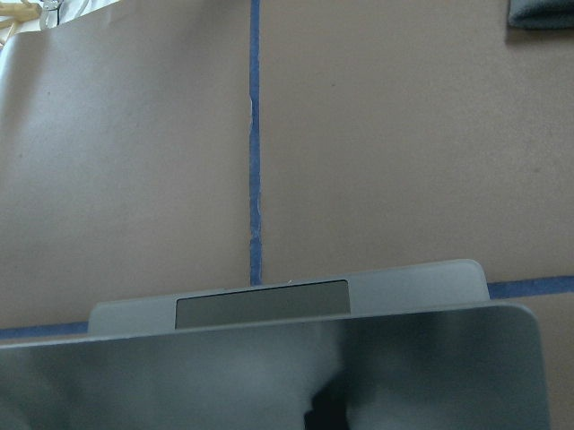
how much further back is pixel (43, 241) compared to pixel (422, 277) about 15.1cm
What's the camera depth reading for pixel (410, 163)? about 30.6cm
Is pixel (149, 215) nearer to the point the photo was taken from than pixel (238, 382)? no
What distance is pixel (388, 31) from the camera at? about 35.7cm
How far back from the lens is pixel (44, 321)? about 37.8cm
